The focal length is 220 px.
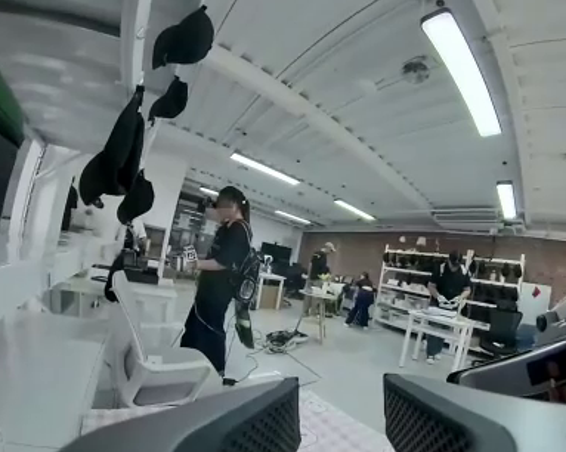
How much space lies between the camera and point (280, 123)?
309.2 cm

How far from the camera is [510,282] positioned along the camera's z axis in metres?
2.46

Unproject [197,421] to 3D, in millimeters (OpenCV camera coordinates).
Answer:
(-34, 64, 59)

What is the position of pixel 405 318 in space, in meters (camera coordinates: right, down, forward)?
(2.470, 1.868, 3.829)

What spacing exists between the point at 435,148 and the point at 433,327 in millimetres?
2385

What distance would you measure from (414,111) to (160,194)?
470.9 cm

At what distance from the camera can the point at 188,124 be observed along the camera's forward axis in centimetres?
366.8

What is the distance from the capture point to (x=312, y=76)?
2121 millimetres

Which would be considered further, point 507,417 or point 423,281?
point 423,281

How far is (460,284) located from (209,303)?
309.7cm

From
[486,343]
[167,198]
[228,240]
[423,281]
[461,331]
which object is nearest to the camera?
[228,240]

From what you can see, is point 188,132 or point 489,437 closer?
point 489,437

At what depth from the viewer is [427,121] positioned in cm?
210.2

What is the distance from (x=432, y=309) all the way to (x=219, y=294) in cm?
250.1

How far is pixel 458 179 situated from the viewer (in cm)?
278.8

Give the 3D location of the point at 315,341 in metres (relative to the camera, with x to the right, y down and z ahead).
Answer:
(0.425, 1.688, 2.955)

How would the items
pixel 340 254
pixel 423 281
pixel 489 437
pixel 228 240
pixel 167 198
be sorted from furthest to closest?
pixel 340 254 > pixel 167 198 > pixel 423 281 > pixel 228 240 > pixel 489 437

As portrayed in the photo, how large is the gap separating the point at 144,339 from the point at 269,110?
2.78 meters

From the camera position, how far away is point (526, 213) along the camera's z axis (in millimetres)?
2426

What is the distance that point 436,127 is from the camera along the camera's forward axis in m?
2.11

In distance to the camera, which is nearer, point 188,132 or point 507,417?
point 507,417

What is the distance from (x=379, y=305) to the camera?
4429 mm

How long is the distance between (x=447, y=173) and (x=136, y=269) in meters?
3.87
